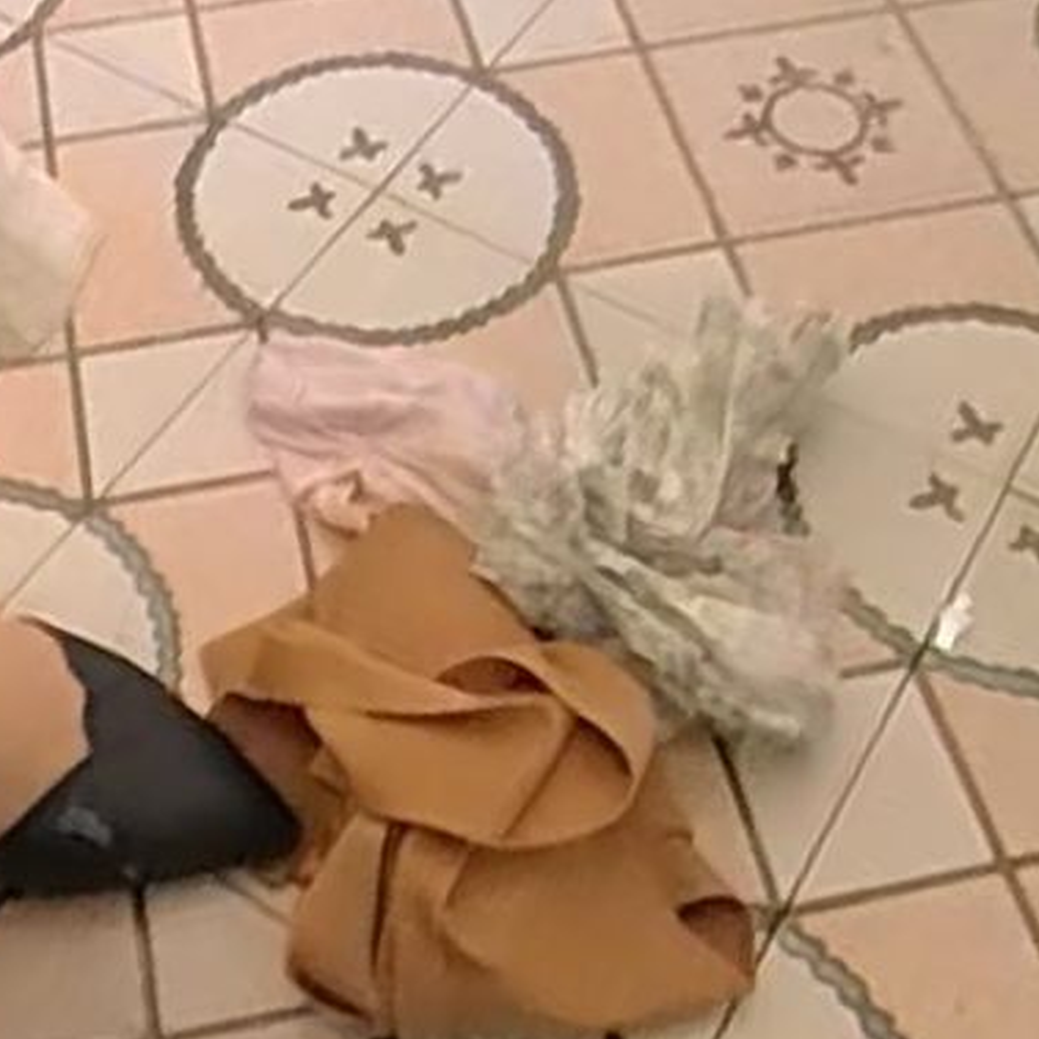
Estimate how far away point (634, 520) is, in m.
0.62
